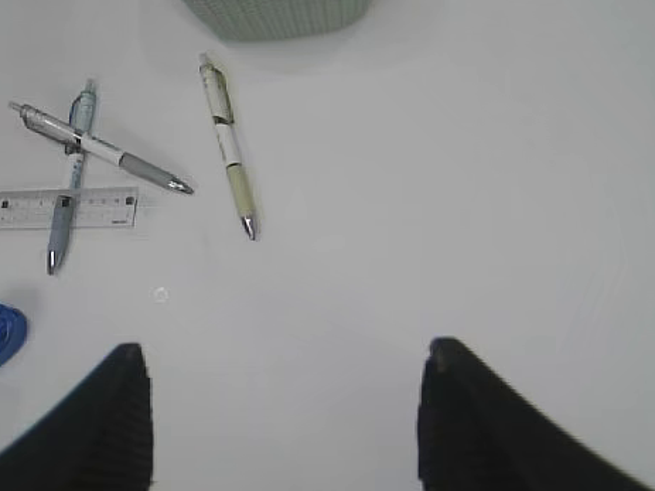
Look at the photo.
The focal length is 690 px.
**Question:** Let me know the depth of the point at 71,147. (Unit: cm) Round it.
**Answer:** 49 centimetres.

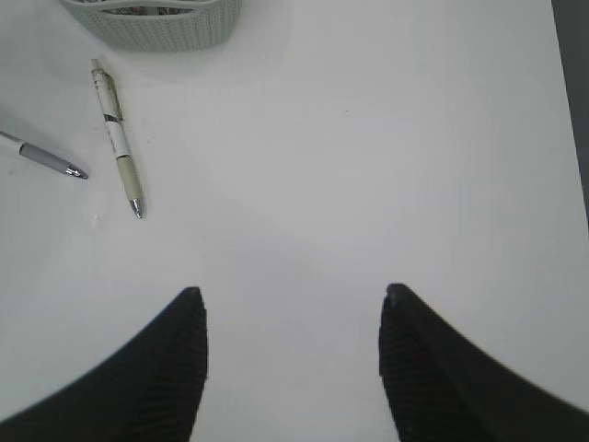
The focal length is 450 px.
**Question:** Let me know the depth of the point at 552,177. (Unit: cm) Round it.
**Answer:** 44 centimetres.

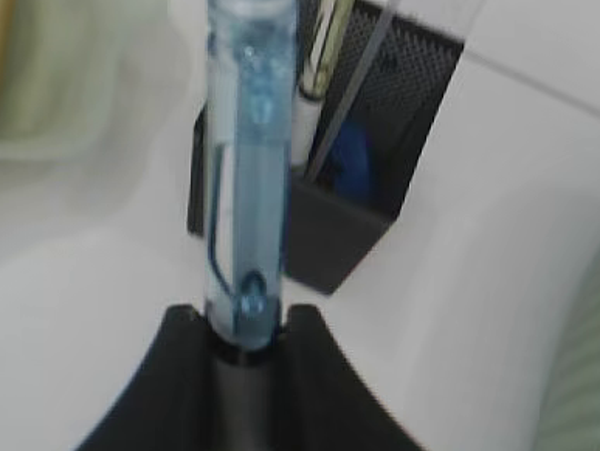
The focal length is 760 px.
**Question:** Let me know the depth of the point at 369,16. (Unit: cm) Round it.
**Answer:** 27 centimetres.

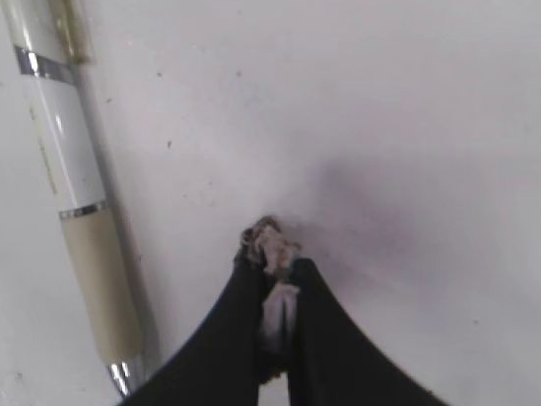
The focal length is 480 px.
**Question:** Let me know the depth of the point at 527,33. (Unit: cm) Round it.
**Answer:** 11 centimetres.

